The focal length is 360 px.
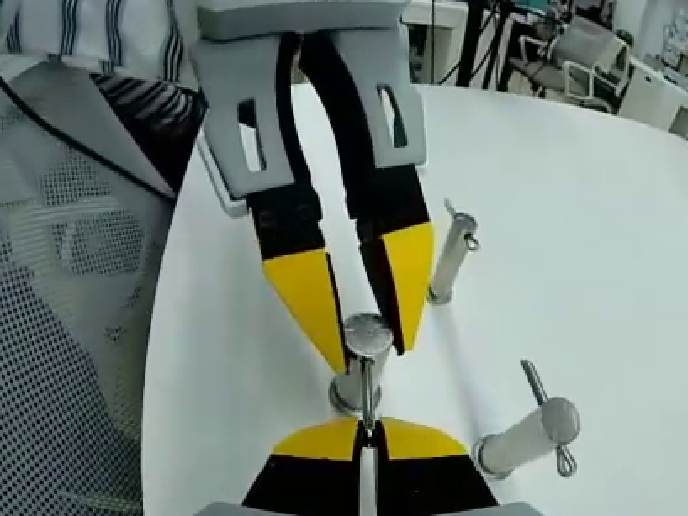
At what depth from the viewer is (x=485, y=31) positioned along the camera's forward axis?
5.165ft

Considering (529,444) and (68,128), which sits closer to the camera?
(529,444)

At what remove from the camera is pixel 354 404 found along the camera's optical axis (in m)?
0.162

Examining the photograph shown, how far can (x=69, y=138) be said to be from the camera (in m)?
0.190

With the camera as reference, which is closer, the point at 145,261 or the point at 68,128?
the point at 68,128

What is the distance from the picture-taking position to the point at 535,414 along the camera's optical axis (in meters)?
0.112

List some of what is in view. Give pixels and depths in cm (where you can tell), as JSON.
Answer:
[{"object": "upright metal pin", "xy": [365, 336], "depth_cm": 12.7}, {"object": "thin cotter pin", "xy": [365, 397]}]

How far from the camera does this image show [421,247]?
0.409 ft

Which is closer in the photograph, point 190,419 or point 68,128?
point 190,419

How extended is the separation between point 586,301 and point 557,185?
15.8cm

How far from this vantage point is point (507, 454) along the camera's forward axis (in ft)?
0.413

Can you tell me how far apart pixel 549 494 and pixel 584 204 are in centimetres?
29.1

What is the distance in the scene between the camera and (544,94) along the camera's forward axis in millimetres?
1997

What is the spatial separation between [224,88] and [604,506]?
27.1 cm

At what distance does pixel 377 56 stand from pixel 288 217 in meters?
0.072

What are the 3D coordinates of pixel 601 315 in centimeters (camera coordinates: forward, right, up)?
(21.4, 19.2, -4.2)

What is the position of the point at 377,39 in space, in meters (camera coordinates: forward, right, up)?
(0.120, 0.013, 0.086)

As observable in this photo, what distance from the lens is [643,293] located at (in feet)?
0.754
